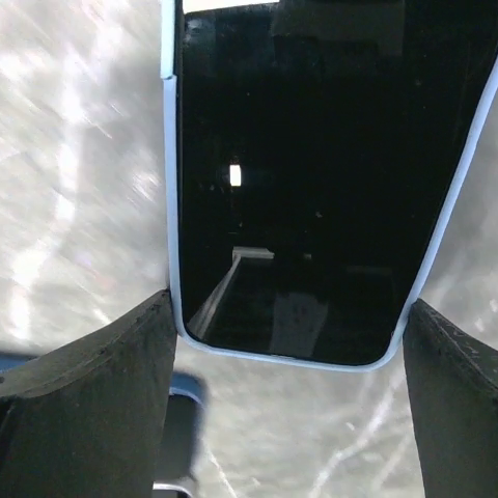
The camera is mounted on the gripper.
> Does the phone seen at (329, 95) lie closer than 35 millimetres to the tips of the claw?
a. Yes b. No
b
